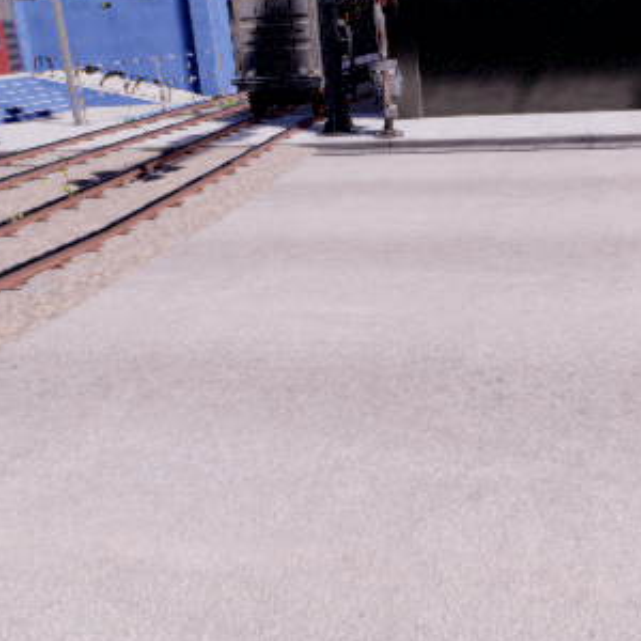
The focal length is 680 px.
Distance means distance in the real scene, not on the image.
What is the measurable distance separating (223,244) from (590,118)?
1175cm

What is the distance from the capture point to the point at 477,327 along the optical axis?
23.9 ft

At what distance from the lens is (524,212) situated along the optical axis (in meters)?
10.9

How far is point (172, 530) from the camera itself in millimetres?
5199

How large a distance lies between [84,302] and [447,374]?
5088mm

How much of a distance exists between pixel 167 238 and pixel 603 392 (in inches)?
305

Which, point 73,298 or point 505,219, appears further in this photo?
point 505,219

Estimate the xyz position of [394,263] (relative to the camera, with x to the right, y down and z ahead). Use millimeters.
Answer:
(1036, -804, 9379)

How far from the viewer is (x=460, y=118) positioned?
19346 mm

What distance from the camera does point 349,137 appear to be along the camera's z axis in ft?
58.4

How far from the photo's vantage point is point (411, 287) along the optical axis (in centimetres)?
854

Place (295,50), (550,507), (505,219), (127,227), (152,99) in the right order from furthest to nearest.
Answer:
(152,99)
(295,50)
(127,227)
(505,219)
(550,507)

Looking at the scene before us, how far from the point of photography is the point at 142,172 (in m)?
16.0

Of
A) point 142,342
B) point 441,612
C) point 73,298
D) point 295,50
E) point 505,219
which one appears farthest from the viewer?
point 295,50

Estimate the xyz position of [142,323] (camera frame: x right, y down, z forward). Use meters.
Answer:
(-1.98, -0.05, 8.55)

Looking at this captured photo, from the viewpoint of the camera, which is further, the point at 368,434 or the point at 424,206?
the point at 424,206

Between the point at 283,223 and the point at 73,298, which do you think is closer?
the point at 73,298

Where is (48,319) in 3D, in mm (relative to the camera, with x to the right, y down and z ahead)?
(-3140, -120, 8992)

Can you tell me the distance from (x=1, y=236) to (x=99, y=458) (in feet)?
24.9

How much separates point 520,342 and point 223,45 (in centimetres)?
3000

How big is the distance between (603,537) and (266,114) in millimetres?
20470

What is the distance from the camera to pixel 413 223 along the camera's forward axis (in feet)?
36.1

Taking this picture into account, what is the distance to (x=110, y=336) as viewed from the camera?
8.33 m
